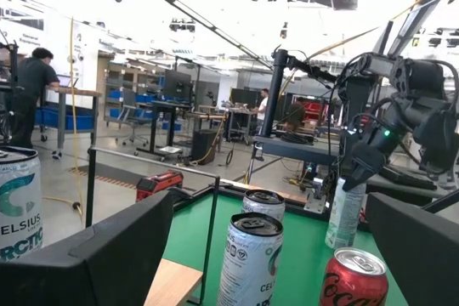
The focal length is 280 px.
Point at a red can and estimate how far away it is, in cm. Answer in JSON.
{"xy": [355, 284], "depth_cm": 27.6}
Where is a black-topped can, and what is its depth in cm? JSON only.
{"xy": [255, 229], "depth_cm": 26.4}
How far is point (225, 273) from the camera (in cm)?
27.0
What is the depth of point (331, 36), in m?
4.39
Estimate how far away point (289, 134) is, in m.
1.32
